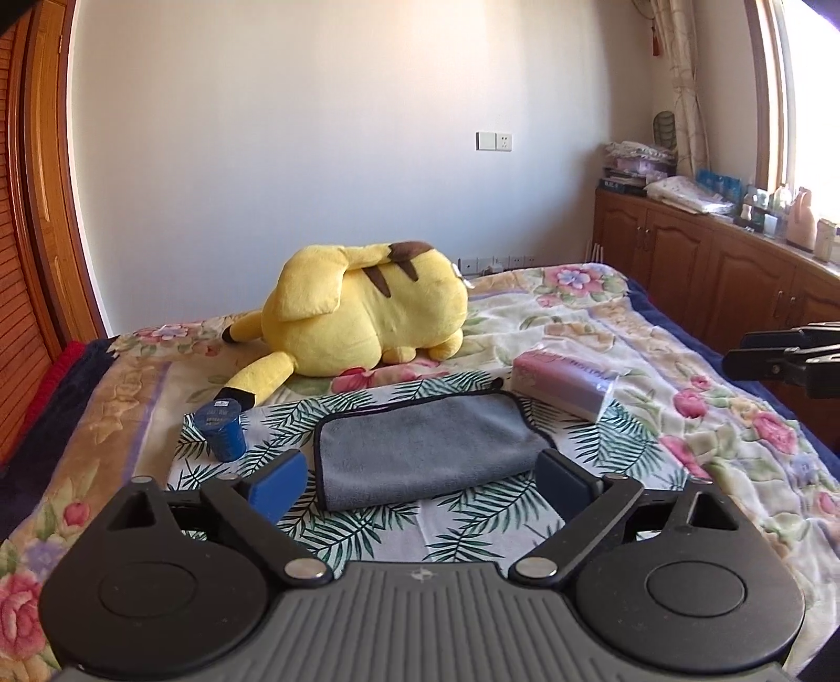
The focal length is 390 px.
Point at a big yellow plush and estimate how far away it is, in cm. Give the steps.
Pixel: (342, 309)
Endpoints: (317, 245), (348, 369)
Apparent span = sqrt((348 - 317)**2 + (369 - 245)**2) = 128 px
True span ~ 22.7 cm
Depth = focal length * true span / apparent span = 390 * 22.7 / 128 = 69.2 cm
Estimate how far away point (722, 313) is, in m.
1.13
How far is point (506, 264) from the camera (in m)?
1.84
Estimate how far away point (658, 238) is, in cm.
140.2
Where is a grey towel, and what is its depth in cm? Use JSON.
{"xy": [412, 450], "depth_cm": 48.7}
